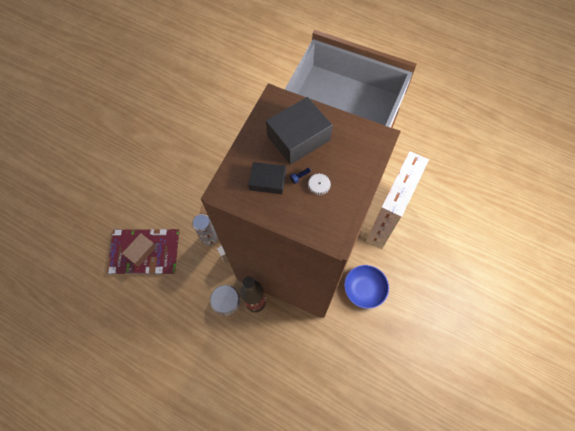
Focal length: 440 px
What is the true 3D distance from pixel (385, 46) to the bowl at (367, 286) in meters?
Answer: 0.93
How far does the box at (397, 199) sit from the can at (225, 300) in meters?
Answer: 0.55
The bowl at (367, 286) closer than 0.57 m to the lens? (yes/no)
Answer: No
